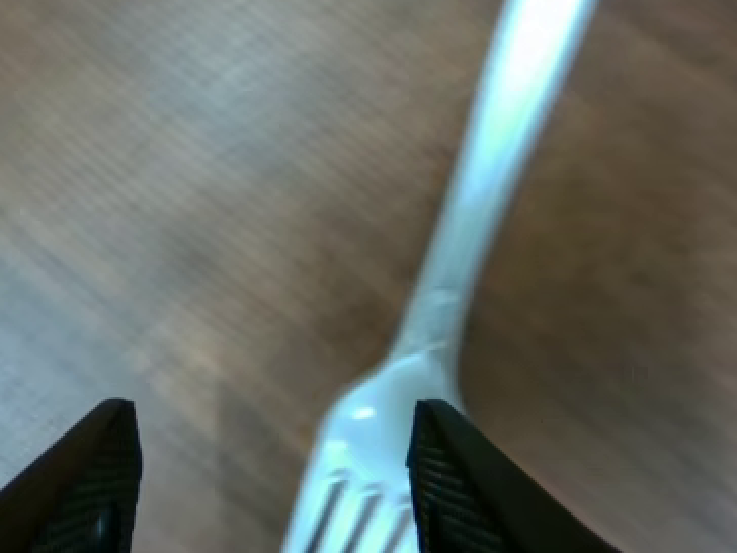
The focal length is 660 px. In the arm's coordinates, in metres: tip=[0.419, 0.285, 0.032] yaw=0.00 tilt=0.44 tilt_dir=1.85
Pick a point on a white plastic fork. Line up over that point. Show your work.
White plastic fork: at (353, 519)
Going straight down, the gripper lands at: (301, 355)
Gap right in the picture: about 0.011 m
Gap up in the picture: about -0.035 m
Picture right, in the arm's axes = (cos(yaw), sin(yaw)) = (cos(0.00), sin(0.00)) = (1.000, 0.000)
Picture up, in the arm's axes = (-sin(yaw), cos(yaw)) = (0.000, 1.000)
Move = gap right * picture right + gap up * picture up = 0.011 * (1.000, 0.000) + (-0.035) * (0.000, 1.000) = (0.011, -0.035) m
New position = tip + move = (0.419, 0.285) + (0.011, -0.035) = (0.430, 0.250) m
Length of the move = sqrt(0.011^2 + (-0.035)^2) = 0.037 m
Lined up before moving (within 0.02 m)? 0.037 >= 0.02, so no
